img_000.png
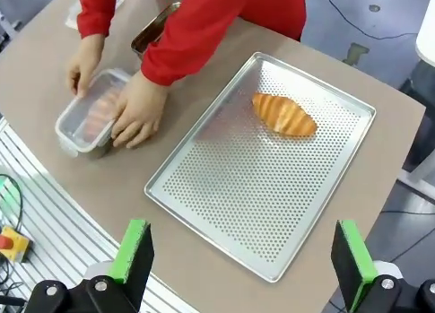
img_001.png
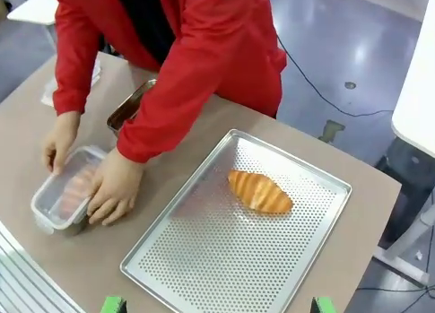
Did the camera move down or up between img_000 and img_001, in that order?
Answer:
up
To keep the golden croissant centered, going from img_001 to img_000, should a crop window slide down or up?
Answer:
up
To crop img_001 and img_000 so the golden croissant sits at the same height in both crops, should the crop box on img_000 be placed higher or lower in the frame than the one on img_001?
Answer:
higher
